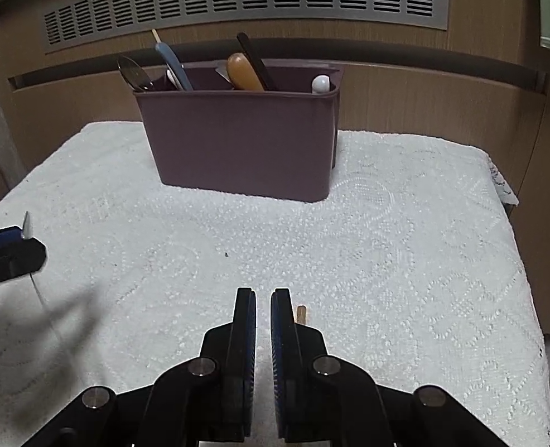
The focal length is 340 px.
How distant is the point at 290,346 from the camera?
0.302ft

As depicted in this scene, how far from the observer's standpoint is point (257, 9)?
0.345 m

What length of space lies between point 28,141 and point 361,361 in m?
0.728

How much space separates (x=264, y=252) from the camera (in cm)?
27.2

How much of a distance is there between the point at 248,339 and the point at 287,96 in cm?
20.2

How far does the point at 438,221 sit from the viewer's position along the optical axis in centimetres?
28.3

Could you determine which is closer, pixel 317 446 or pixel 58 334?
pixel 317 446

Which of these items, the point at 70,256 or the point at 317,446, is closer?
the point at 317,446

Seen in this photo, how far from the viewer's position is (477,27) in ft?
0.963

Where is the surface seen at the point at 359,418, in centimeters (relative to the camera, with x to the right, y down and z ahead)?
(1.8, 4.2, 6.3)

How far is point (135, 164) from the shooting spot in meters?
0.389

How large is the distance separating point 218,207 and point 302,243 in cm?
9.2

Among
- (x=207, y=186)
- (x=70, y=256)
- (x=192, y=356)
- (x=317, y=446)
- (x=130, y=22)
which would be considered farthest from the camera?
(x=130, y=22)

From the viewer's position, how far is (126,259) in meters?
0.271

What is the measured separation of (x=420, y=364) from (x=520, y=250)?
0.423 meters

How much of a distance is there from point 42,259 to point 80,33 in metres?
0.423

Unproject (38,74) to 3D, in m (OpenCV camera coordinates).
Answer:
(-0.427, -0.267, 0.469)

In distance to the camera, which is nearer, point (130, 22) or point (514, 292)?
point (514, 292)

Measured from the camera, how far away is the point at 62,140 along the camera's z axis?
1.800 ft

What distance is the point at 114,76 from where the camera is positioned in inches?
17.49

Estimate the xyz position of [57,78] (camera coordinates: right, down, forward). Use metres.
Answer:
(-0.376, -0.248, 0.470)

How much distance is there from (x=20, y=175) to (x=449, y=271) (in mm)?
812

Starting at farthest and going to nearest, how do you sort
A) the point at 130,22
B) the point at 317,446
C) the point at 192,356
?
the point at 130,22 > the point at 192,356 > the point at 317,446
